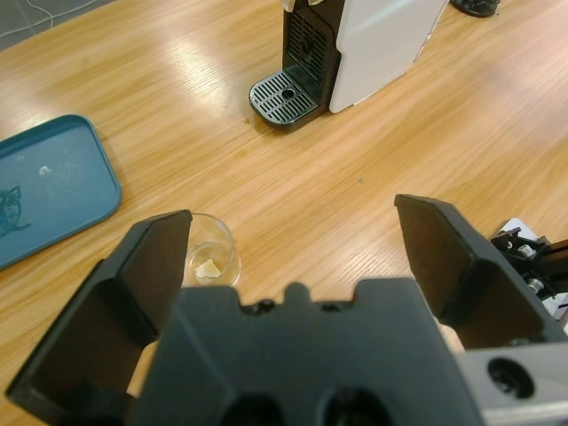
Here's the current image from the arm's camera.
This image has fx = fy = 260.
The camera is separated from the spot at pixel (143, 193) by 33 centimeters.
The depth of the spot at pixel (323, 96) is 36 centimeters.
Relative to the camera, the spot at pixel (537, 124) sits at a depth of 42 centimeters.
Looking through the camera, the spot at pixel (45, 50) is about 40 centimeters away.
